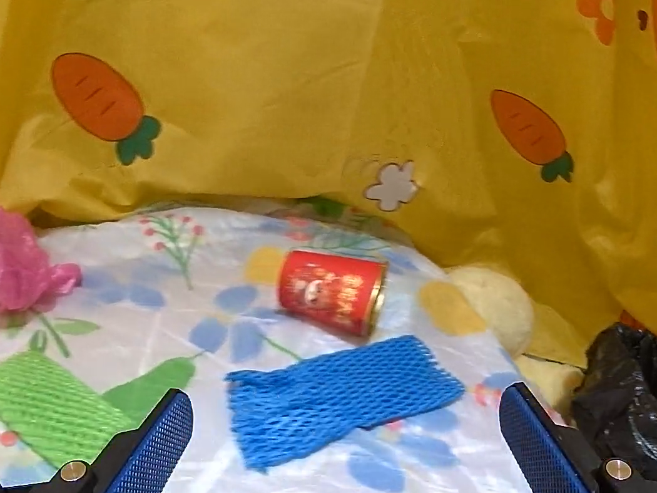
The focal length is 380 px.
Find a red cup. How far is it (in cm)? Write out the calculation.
Position in the image: (330, 290)
Edge pixels: (277, 283), (379, 301)
Apparent span = √((379 - 277)² + (301 - 283)²) = 104 px
Physical span ≈ 8.7 cm
Depth = focal length · physical span / apparent span = 380 · 8.7 / 104 = 31.8 cm
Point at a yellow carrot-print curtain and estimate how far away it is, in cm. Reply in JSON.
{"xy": [351, 44], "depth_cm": 29.7}
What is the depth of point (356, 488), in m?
0.205
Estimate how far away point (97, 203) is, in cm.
36.8
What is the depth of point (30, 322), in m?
0.241
